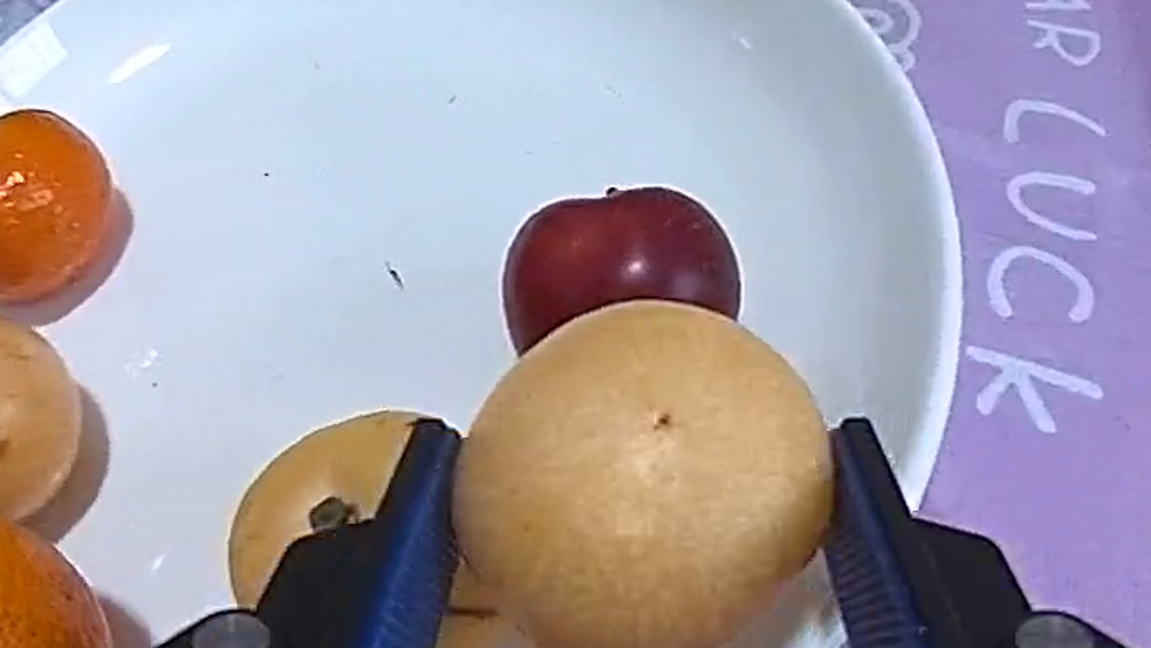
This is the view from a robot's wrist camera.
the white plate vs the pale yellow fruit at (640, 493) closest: the pale yellow fruit
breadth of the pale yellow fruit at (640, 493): 4.3 cm
